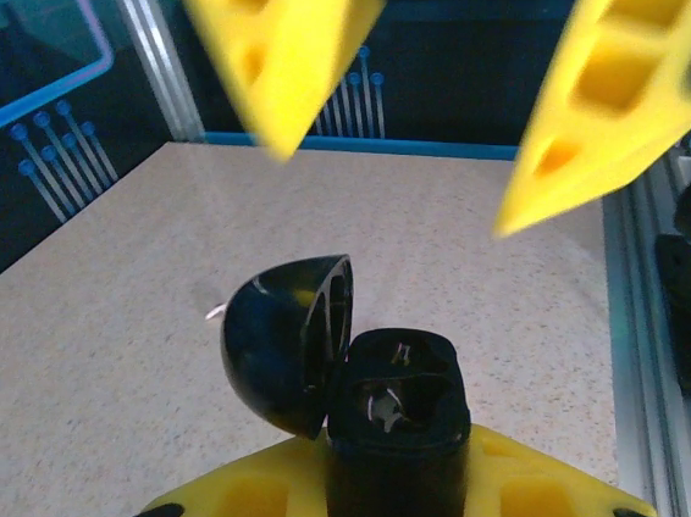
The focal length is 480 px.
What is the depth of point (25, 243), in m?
0.61
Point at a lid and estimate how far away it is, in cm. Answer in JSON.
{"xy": [287, 321], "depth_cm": 6.2}
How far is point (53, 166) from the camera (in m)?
0.64
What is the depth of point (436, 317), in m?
0.47
